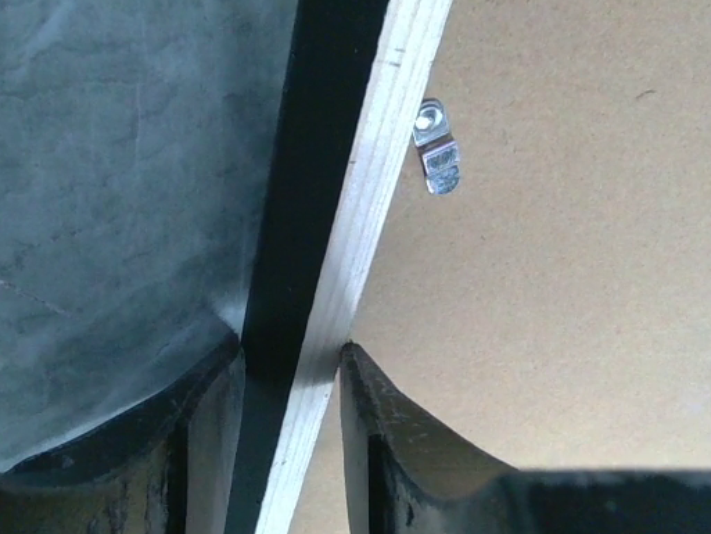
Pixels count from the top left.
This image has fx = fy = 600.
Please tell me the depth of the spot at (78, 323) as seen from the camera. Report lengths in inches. approx. 4.3 in
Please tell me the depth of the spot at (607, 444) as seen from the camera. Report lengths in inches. approx. 11.1 in
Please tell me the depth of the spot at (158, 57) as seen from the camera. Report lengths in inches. approx. 3.6 in
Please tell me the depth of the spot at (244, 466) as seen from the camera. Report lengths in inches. approx. 6.6 in
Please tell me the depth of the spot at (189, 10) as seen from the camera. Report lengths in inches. approx. 3.6 in
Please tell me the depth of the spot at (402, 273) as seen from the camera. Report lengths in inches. approx. 6.6 in
